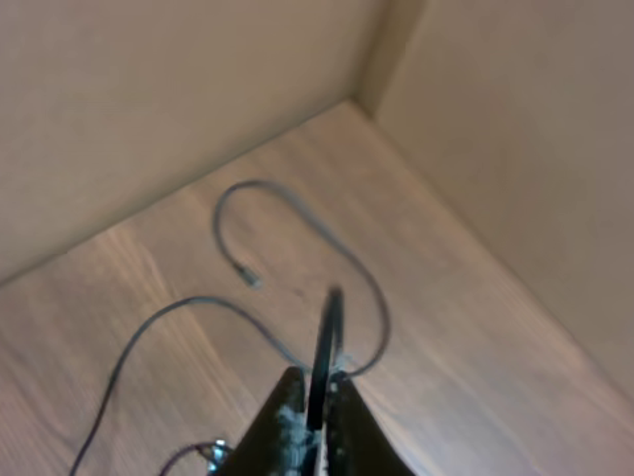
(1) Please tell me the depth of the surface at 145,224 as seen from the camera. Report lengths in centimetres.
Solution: 53.8 centimetres.
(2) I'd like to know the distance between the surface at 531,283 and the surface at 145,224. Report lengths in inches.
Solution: 20.3 inches.
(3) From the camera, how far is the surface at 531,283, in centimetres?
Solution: 58.0 centimetres.
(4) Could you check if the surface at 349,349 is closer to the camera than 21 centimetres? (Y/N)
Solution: N.
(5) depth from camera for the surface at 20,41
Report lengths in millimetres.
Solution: 299 millimetres.
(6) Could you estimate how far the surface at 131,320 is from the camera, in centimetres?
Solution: 48.7 centimetres.
